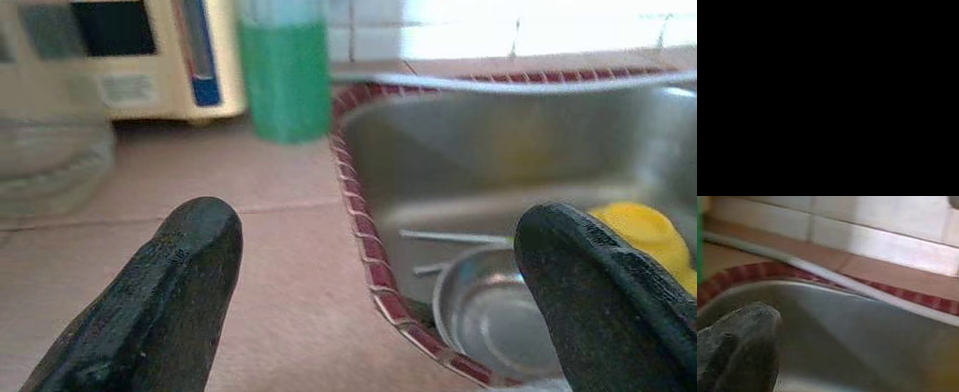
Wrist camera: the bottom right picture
### Is it point column 919, row 307 or point column 878, row 231 that's farther from the camera?
1. point column 878, row 231
2. point column 919, row 307
1

### Is it point column 942, row 303 or point column 830, row 386 that's farther from the camera?
1. point column 942, row 303
2. point column 830, row 386
2

### Estimate the distance between the camera and point column 903, row 356.
1. 43 cm
2. 29 cm
1

### Give me the range from the camera to point column 955, row 267.
1. 24 cm
2. 47 cm
2

### Depth of point column 789, row 296 from the viewer?
1. 21 cm
2. 44 cm
2

